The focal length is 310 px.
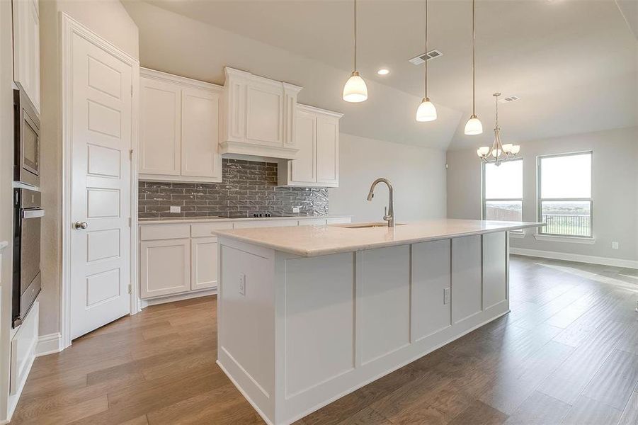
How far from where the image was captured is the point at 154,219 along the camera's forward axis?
11.4 feet

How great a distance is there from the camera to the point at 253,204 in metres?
4.49

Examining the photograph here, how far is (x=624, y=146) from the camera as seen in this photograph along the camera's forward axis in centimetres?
526

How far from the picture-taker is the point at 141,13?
2975 millimetres

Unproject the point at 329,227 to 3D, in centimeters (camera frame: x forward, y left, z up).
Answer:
(230, -8, -11)

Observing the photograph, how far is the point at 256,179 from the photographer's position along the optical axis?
4.54 meters

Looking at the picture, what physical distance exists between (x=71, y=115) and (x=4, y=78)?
957 millimetres

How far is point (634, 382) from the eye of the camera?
1.87 m

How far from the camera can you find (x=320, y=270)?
5.40 feet

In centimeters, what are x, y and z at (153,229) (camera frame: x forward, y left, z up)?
(321, 173, -18)

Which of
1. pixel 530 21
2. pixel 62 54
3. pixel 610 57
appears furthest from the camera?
pixel 610 57

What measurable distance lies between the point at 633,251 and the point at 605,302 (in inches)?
111

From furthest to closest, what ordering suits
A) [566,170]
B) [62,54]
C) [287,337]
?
[566,170]
[62,54]
[287,337]

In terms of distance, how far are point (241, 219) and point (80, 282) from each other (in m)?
1.69

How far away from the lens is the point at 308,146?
15.5ft

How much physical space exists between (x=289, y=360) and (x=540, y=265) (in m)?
5.48

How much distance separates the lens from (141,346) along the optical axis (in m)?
2.35

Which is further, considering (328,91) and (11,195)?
(328,91)

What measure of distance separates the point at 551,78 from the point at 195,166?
16.9ft

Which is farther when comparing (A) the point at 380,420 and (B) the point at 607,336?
(B) the point at 607,336

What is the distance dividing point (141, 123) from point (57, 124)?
1.09m

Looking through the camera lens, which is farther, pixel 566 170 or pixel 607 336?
pixel 566 170

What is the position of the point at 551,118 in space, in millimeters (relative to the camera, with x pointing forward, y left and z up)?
(5555, -4202, 1692)
